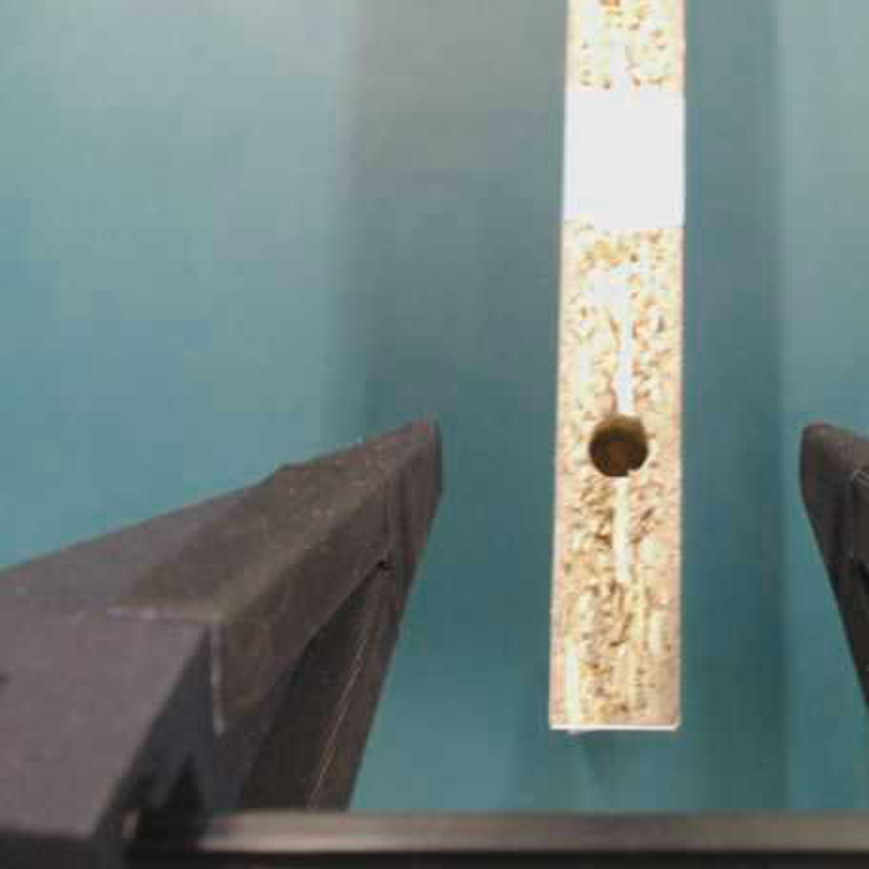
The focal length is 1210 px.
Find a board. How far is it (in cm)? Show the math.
Pixel: (620, 605)
Edge pixels: (559, 342), (681, 343)
Apparent size = sqrt((681 - 559)^2 + (343 - 342)^2) = 122 px
True size: about 1.6 cm
Depth = focal length * true size / apparent size = 1210 * 1.6 / 122 = 15.9 cm
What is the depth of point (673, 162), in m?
0.16
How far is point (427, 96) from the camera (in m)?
0.22
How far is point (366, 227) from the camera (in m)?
0.21
